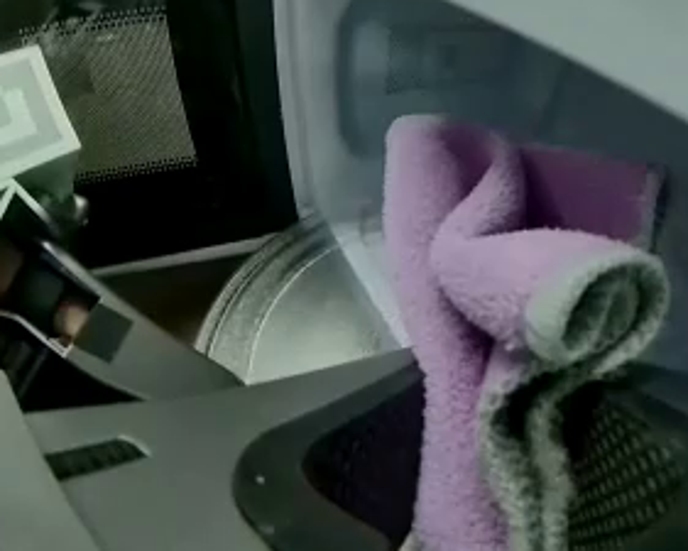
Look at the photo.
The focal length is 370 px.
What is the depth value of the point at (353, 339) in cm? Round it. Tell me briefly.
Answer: Close to 23 centimetres.
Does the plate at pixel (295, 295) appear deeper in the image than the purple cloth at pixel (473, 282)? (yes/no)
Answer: yes
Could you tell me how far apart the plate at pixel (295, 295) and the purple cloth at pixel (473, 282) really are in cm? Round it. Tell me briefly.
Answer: roughly 18 centimetres
